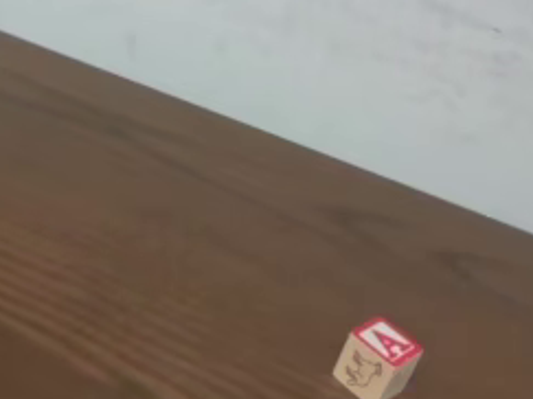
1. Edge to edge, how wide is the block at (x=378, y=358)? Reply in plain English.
Close to 38 millimeters.
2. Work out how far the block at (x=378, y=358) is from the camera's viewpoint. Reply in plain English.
363 millimeters, roughly.
